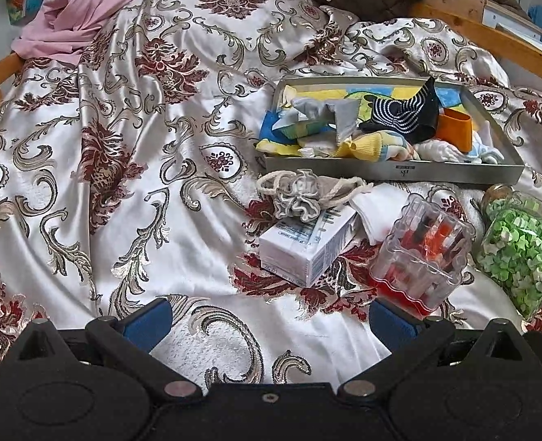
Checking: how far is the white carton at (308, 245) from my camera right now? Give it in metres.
0.258m
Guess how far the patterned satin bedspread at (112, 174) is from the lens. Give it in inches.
13.2in
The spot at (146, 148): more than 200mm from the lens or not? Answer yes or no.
yes
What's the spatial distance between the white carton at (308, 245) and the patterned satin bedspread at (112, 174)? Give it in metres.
0.252m
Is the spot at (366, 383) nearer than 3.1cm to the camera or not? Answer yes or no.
no
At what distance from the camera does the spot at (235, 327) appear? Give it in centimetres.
20.7cm
